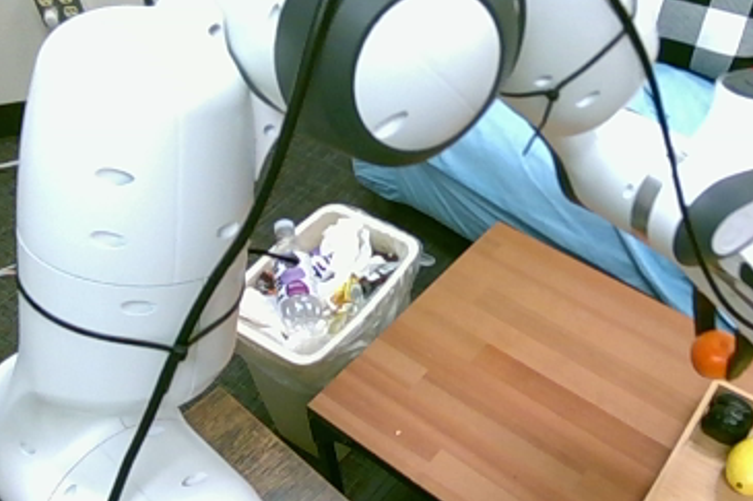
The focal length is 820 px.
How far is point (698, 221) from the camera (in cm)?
64.0
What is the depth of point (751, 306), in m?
0.774
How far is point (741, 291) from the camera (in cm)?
78.7
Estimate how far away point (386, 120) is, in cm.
35.0
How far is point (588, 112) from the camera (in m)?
0.496
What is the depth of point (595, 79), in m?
0.473
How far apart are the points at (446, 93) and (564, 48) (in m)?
0.132
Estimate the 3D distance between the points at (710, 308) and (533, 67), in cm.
49.5
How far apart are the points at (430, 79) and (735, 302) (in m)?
0.558
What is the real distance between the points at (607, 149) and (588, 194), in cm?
4.4
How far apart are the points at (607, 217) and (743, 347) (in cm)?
23.0
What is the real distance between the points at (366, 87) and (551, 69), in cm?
16.2
